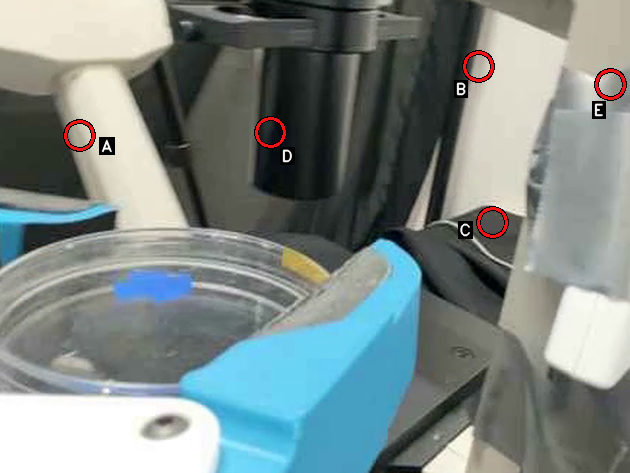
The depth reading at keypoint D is 0.298 m.
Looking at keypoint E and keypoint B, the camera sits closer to keypoint E.
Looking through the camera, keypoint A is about 0.425 m away.
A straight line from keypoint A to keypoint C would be 0.720 m long.
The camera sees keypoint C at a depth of 0.995 m.
